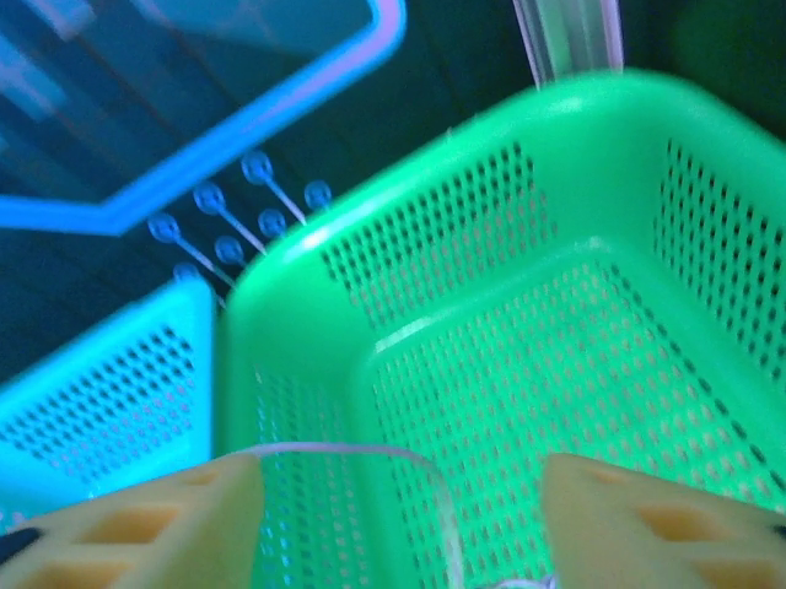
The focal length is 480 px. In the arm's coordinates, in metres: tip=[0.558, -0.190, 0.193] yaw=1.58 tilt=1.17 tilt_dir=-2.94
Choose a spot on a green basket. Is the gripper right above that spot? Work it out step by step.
Green basket: at (558, 281)
Going straight down, the gripper lands: below the image
Gap right in the image ~ 0.033 m
Gap up in the image ~ 0.163 m
Image right, in the arm's axes = (cos(yaw), sin(yaw)) = (cos(1.58), sin(1.58)) = (-0.009, 1.000)
Image up, in the arm's axes = (-sin(yaw), cos(yaw)) = (-1.000, -0.009)
Move = gap right * image right + gap up * image up = 0.033 * (-0.009, 1.000) + 0.163 * (-1.000, -0.009) = (-0.163, 0.032) m
Goal = tip + move = (0.558, -0.190) + (-0.163, 0.032) = (0.395, -0.158) m
Length of the move = sqrt((-0.163)**2 + 0.032**2) = 0.166 m
Lined up (within 0.02 m)? 0.166 >= 0.02, so no
